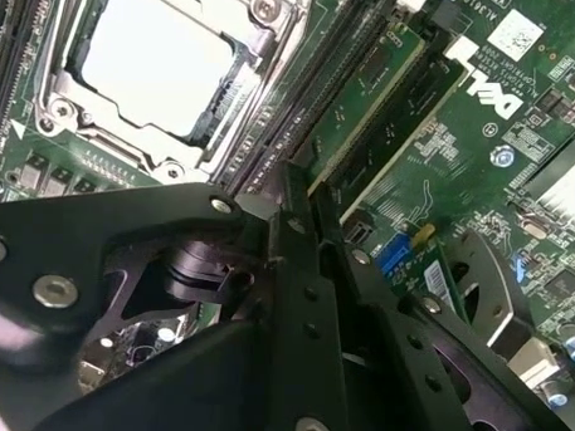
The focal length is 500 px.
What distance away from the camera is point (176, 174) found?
0.191m

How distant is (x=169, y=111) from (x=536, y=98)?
12.6 centimetres

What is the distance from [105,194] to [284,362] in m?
0.051

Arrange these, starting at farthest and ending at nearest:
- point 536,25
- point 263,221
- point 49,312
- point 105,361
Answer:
point 105,361 > point 536,25 > point 263,221 > point 49,312

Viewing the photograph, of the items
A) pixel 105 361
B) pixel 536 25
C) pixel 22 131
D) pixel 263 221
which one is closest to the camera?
pixel 263 221

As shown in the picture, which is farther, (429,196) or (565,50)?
(429,196)

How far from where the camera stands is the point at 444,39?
148mm

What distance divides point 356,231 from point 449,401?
11.5 centimetres

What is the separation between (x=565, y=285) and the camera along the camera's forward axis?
20.9 centimetres

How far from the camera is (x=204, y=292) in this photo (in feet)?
0.368

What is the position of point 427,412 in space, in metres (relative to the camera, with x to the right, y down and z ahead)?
(0.022, 0.031, 0.078)

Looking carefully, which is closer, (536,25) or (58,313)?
(58,313)

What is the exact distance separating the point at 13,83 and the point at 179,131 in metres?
0.065

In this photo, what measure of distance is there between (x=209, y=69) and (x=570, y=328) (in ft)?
0.606

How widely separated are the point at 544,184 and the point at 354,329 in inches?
4.26

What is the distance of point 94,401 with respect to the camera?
0.063m

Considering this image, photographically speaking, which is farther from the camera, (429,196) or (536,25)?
(429,196)

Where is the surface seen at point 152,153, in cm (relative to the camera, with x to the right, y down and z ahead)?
(-5.1, -2.3, 18.5)

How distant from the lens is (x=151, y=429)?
0.206 ft

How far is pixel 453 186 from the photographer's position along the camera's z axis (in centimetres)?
19.0

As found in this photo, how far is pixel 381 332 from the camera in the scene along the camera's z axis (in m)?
0.098

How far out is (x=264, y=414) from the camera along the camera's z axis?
0.066 meters

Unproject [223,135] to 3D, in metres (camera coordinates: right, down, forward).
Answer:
(-0.024, -0.029, 0.181)
